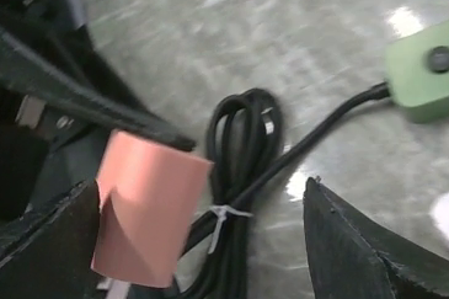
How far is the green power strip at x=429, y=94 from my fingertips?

about 182 millimeters

